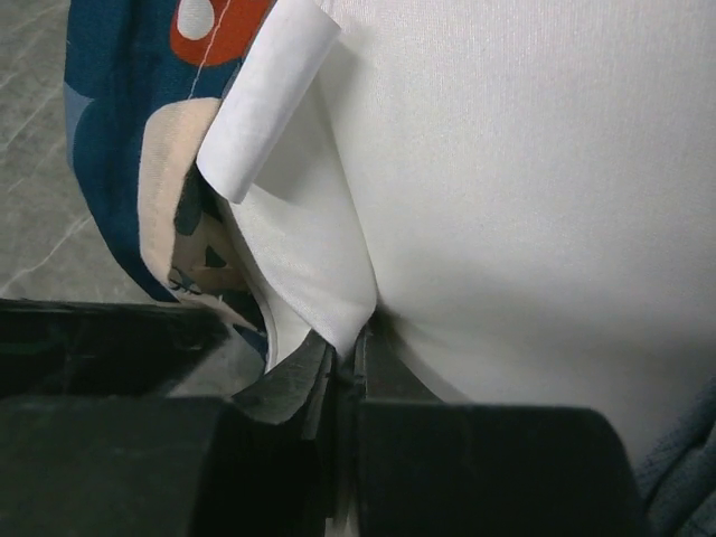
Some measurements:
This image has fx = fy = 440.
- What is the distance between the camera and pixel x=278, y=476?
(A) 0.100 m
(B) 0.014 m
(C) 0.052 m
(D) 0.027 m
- C
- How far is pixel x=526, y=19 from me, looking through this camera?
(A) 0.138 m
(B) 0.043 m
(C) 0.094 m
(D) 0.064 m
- C
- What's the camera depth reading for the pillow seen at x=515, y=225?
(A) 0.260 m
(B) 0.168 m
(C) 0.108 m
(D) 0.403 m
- C
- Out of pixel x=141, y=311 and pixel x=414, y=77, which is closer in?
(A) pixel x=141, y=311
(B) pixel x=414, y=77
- B
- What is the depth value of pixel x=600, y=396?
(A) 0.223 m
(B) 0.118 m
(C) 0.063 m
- B
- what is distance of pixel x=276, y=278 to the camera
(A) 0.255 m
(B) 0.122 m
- B
